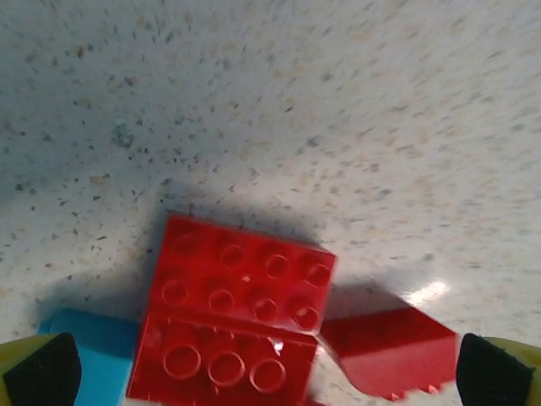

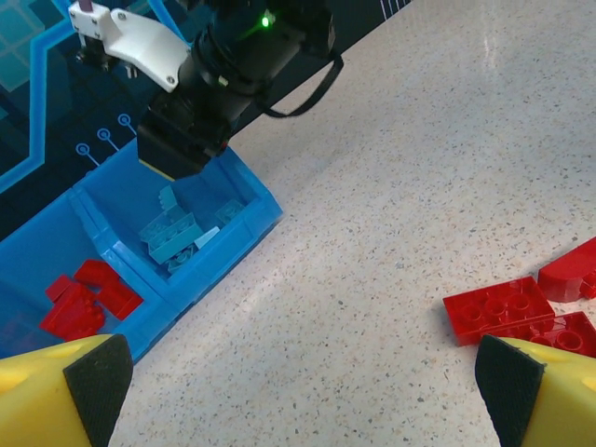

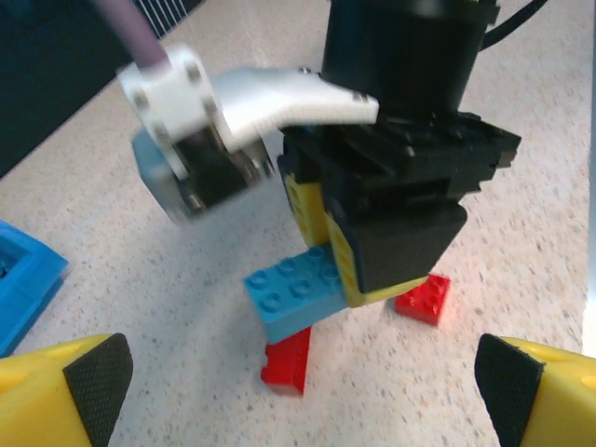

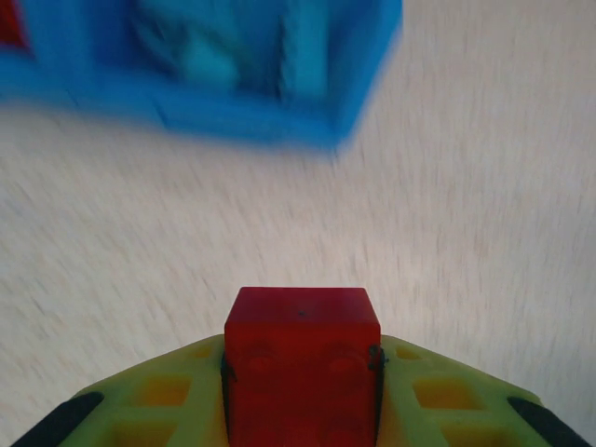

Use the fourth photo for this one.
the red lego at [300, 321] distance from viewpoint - 76 mm
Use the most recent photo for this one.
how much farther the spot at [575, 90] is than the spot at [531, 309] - 56 mm
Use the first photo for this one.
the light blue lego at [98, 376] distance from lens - 134 mm
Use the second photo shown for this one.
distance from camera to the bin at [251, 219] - 386 mm
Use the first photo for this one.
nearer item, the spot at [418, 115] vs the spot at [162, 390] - The spot at [162, 390]
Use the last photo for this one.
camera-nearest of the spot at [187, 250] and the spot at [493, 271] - The spot at [187, 250]
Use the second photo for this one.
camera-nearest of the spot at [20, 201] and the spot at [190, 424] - The spot at [190, 424]
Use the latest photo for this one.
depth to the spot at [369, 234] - 272 mm
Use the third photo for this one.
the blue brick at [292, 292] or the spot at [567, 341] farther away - The spot at [567, 341]
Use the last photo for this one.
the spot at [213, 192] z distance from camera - 246 mm
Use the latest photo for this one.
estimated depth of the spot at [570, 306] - 312 mm
